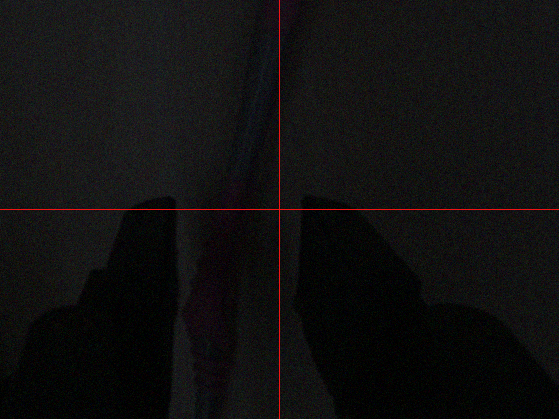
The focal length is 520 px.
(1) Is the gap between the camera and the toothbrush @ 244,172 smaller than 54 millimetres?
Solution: no
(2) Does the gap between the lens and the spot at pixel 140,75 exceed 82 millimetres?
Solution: yes
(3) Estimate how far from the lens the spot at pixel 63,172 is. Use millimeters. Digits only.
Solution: 122
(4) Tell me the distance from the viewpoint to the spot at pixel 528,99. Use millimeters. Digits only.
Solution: 118
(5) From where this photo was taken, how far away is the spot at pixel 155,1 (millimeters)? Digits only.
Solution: 115
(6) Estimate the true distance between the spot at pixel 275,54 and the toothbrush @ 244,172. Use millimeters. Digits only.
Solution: 26
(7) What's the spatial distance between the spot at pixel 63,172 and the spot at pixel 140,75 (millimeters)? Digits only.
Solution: 31
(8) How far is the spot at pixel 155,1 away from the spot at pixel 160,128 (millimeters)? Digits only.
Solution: 29
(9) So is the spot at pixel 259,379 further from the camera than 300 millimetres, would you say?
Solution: no
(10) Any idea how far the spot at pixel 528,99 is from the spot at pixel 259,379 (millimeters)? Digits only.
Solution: 87
